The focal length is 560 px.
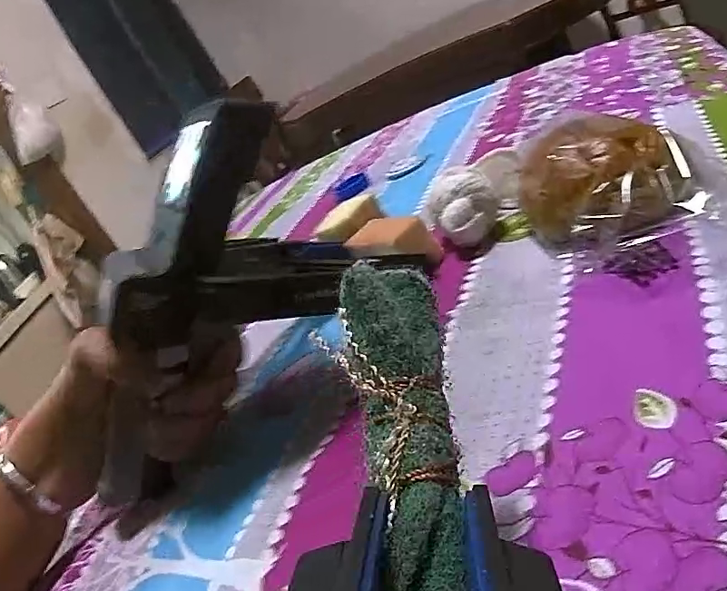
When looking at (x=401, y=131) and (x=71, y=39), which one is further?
(x=71, y=39)

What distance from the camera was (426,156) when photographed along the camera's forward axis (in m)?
0.554

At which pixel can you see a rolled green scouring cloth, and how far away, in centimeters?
(413,433), 11.6 centimeters

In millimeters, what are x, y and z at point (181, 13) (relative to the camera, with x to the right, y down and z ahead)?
(-946, -1443, 2476)

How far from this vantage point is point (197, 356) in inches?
10.61

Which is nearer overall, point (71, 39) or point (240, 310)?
point (240, 310)

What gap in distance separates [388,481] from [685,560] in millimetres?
83

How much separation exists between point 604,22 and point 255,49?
1629 mm

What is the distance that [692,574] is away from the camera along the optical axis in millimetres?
111

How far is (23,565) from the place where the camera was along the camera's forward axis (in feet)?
0.885

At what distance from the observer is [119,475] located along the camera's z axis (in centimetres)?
26.6

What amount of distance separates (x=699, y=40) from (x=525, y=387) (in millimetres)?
502

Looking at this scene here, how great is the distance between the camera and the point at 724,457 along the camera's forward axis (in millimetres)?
132

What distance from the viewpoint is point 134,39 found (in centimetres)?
212.9

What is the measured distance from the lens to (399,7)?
2.251 metres

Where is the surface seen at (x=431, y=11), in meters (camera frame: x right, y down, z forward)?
(0.264, -1.255, 2.217)

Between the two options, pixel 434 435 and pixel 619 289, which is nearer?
pixel 434 435

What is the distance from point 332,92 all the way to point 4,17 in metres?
1.229
